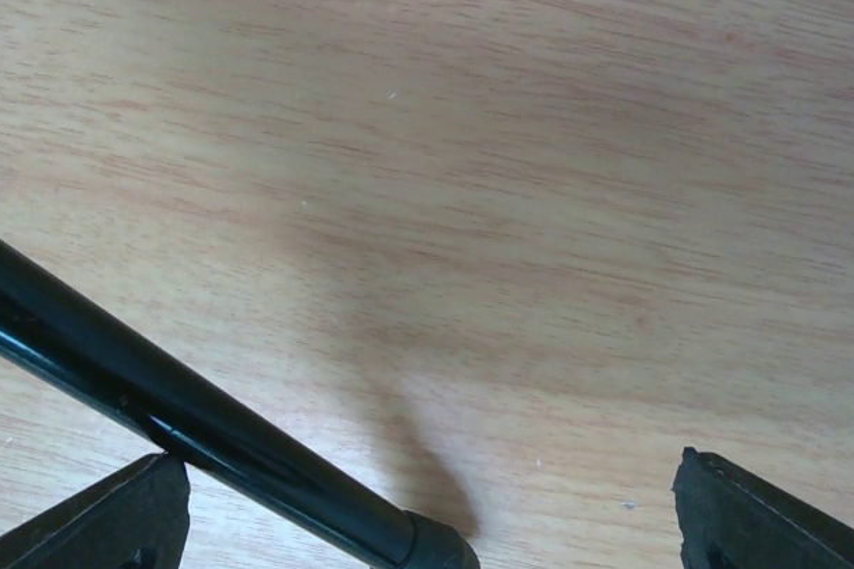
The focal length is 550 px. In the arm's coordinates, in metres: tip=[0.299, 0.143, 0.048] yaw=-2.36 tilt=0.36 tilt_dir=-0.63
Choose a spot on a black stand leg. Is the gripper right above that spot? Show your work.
Black stand leg: at (40, 325)
Going straight down, the gripper lands at: (441, 410)
Error right in the picture ≈ -0.053 m
Error up in the picture ≈ 0.030 m
Picture right, in the arm's axes = (cos(yaw), sin(yaw)) = (cos(-2.36), sin(-2.36)) = (-0.710, -0.704)
Picture up, in the arm's axes = (-sin(yaw), cos(yaw)) = (0.704, -0.710)
Move = error right × picture right + error up × picture up = -0.053 × (-0.710, -0.704) + 0.030 × (0.704, -0.710) = (0.059, 0.016) m
Target = tip + move = (0.299, 0.143) + (0.059, 0.016) = (0.358, 0.159) m
Distance to move = √(0.059² + 0.016²) = 0.061 m
Lined up (within 0.02 m)? 0.061 ≥ 0.02, so no
